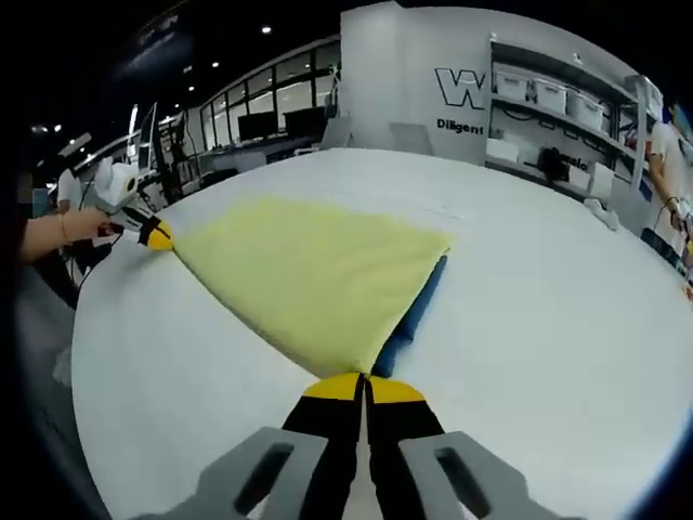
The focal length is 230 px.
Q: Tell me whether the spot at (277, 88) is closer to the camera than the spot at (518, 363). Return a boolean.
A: False
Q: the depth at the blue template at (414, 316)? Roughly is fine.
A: 0.16 m
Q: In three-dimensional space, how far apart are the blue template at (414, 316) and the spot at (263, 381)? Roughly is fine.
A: 0.11 m
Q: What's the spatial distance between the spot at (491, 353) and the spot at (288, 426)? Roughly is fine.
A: 0.14 m
